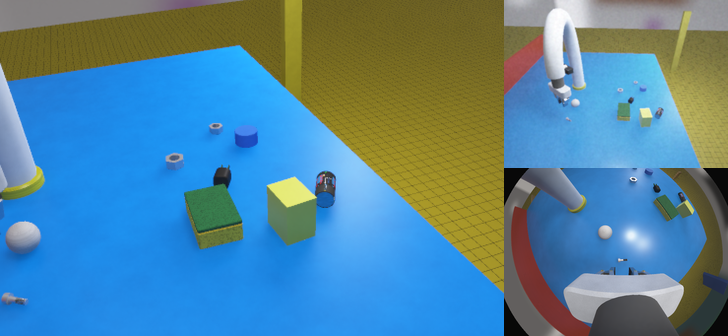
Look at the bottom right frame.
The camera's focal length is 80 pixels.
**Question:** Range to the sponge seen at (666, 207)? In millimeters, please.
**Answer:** 215

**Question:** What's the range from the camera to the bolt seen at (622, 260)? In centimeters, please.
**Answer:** 26.1

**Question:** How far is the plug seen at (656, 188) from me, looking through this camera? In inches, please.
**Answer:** 8.6

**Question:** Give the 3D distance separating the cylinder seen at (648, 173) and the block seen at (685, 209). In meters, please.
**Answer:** 0.275

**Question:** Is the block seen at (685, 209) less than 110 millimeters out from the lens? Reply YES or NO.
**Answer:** NO

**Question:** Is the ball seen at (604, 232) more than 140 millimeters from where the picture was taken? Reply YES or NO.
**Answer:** YES

